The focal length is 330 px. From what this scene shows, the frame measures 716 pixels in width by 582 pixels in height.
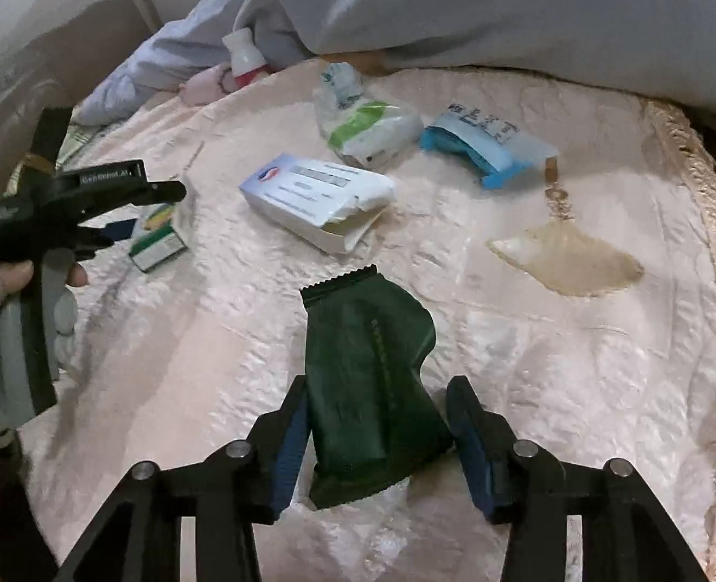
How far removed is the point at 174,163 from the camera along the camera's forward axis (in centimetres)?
35.6

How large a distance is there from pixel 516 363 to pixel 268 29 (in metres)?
0.441

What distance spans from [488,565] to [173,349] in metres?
0.192

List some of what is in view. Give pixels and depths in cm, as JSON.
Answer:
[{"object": "blue packet", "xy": [485, 142], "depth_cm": 15.2}, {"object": "dark green wrapper", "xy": [366, 382], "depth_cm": 9.3}]

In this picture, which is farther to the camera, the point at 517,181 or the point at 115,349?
the point at 115,349

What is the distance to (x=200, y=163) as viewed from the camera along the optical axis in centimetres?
33.0

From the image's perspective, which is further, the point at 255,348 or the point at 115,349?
the point at 115,349

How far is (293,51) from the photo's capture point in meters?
0.340

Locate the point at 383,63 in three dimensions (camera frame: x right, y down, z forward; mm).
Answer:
(21, -213, 258)

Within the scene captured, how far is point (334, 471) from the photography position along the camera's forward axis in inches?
3.34

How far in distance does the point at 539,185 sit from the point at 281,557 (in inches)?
8.07

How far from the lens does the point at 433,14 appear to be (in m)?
0.162

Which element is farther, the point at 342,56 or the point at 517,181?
the point at 342,56

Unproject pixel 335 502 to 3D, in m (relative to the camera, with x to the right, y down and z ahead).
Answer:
(-0.008, 0.069, 0.093)

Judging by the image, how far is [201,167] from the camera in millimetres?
322

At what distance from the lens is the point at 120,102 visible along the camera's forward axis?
66.1 cm

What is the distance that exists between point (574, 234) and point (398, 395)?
10.8cm

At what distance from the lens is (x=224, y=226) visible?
236mm
